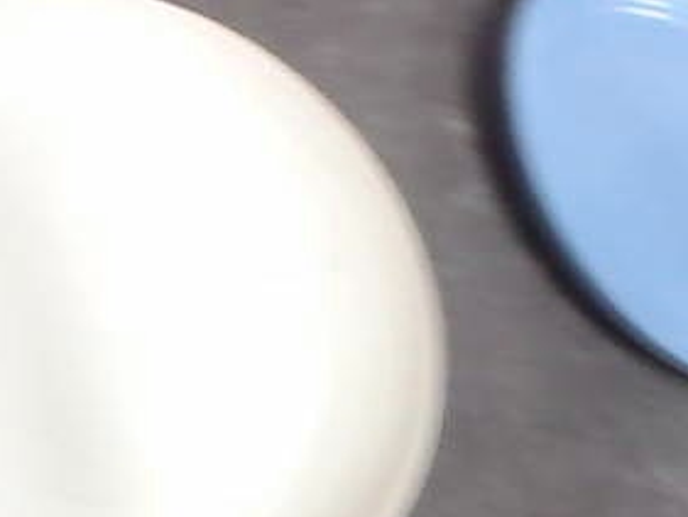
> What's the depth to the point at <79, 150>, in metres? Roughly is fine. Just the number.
0.35
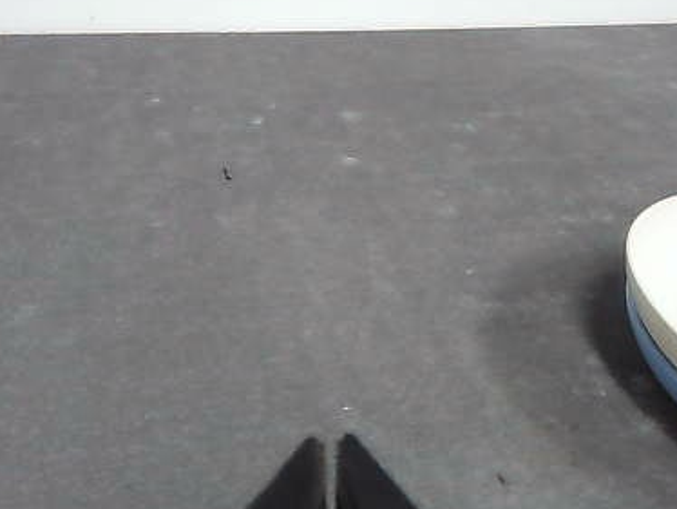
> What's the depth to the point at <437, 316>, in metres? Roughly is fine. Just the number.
0.37
